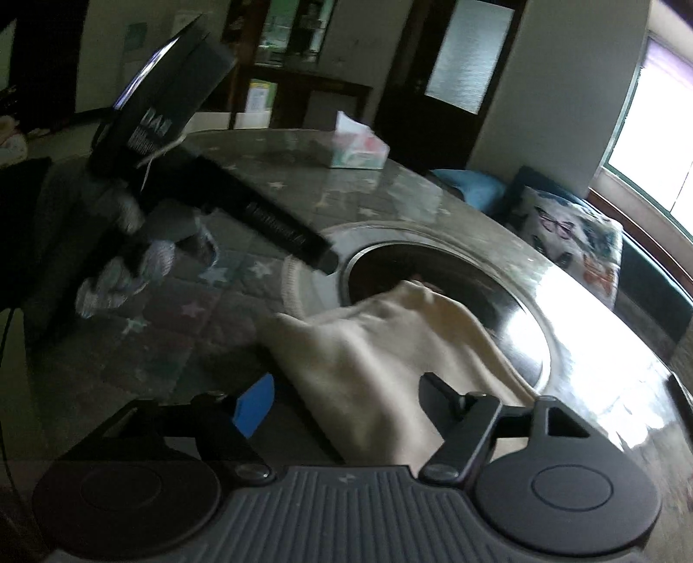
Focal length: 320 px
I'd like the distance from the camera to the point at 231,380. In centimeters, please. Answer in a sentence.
Looking through the camera, the point at 231,380 is about 19.2 centimeters away.
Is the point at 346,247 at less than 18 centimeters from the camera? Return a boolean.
false
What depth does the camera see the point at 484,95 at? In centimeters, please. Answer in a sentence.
Along the camera's viewing axis, the point at 484,95 is 164.5 centimeters out.
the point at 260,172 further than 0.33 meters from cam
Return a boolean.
true
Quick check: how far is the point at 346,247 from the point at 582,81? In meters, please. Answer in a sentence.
Measured in 3D, the distance from the point at 346,247 to the point at 582,81 is 1.977 meters.
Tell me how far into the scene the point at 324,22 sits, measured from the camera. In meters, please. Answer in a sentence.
From where the picture was taken, the point at 324,22 is about 2.294 meters away.
